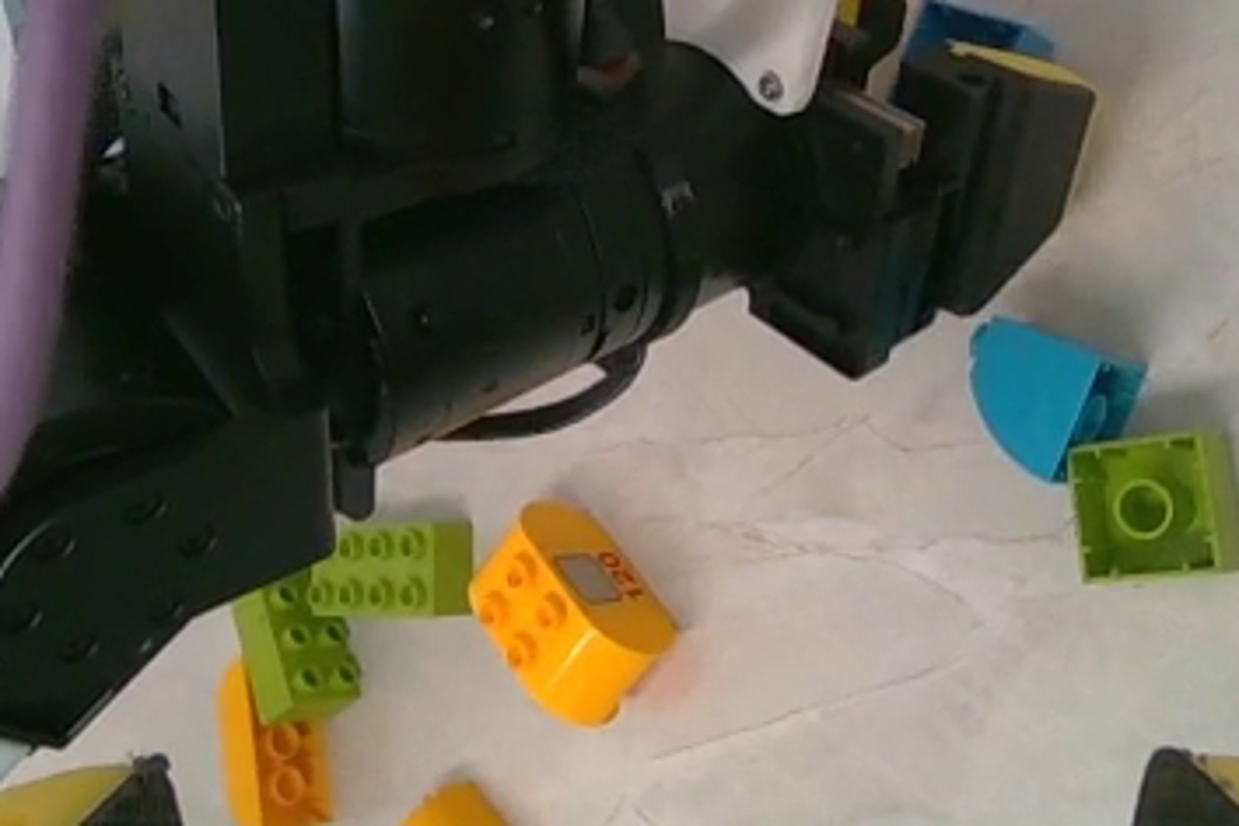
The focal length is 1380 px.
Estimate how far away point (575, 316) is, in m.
0.249
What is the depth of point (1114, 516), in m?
0.314
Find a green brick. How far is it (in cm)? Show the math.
Location: (1156, 498)
Edge pixels: (1081, 517), (1237, 497)
Size in the image = √((1237 − 1081)² + (517 − 497)²) = 157 px
Real size ≈ 3.4 cm
Distance = focal length × real size ÷ size in the image = 1380 × 3.4 ÷ 157 = 29.9 cm
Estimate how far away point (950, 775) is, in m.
0.353
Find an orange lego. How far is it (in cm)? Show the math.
Location: (572, 621)
Edge pixels: (507, 537), (628, 687)
Size in the image = √((628 − 507)² + (687 − 537)²) = 193 px
Real size ≈ 5.6 cm
Distance = focal length × real size ÷ size in the image = 1380 × 5.6 ÷ 193 = 40.0 cm
